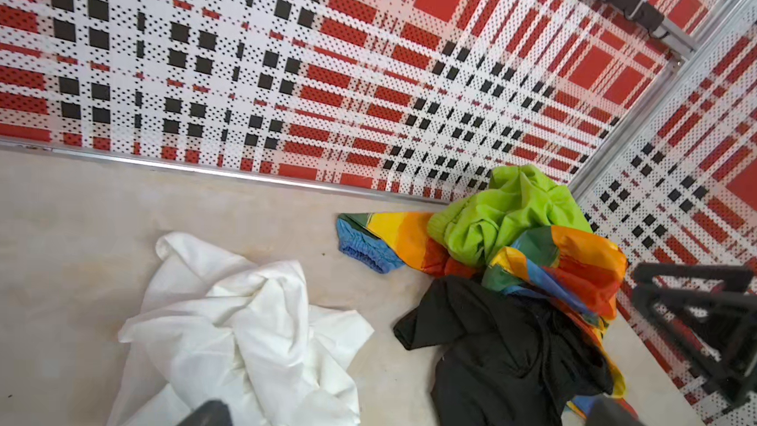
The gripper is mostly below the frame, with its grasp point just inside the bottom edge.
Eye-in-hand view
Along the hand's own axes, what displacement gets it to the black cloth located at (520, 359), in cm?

14.8 centimetres right, 27.7 centimetres down and 27.4 centimetres forward

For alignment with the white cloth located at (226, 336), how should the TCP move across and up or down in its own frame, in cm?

15.1 centimetres left and 14.6 centimetres down

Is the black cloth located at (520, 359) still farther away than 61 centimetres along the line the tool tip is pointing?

no

